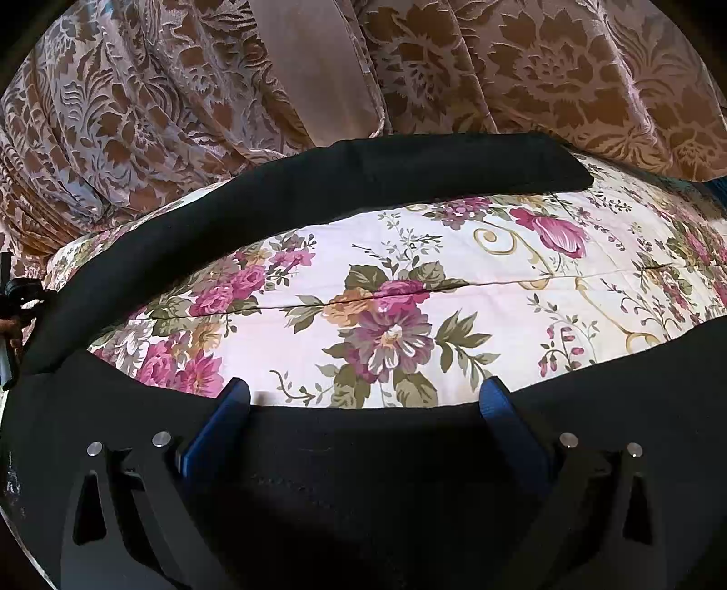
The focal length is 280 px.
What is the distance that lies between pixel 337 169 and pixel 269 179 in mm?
56

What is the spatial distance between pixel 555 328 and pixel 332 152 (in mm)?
204

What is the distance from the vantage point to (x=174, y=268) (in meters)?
0.182

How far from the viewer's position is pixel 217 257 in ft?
0.646

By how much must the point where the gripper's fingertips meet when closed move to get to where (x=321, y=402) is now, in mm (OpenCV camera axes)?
(-19, 5, -17)

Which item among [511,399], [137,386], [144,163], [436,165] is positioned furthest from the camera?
[144,163]

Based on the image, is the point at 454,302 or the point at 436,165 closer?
the point at 454,302

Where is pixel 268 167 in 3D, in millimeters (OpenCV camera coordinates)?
(-79, -114, 203)

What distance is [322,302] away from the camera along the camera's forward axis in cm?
15.0

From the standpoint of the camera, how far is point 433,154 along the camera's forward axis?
0.717 ft

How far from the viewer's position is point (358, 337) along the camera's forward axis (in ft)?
0.434

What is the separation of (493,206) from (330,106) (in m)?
0.229

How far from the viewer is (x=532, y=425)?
0.068 m

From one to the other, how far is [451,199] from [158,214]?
1.279 ft

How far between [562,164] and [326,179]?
25.3 centimetres

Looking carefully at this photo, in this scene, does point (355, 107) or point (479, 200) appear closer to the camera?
point (479, 200)

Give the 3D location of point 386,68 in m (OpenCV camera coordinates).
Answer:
(0.029, -0.295, 0.256)

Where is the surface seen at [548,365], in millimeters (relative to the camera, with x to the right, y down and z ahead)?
(85, 28, 106)

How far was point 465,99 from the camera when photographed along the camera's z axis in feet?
0.953

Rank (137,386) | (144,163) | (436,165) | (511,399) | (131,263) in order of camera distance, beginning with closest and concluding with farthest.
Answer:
(511,399)
(137,386)
(131,263)
(436,165)
(144,163)

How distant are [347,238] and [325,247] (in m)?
0.017

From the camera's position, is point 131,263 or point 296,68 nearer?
point 131,263

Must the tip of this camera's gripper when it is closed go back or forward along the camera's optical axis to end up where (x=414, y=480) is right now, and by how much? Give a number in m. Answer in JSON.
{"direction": "back", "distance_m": 0.048}

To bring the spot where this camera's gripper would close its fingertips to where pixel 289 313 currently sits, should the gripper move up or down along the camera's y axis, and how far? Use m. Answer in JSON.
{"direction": "up", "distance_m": 0.031}

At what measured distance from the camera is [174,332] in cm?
14.7

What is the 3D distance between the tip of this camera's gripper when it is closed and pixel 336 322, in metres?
0.032

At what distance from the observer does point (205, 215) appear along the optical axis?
0.616 feet
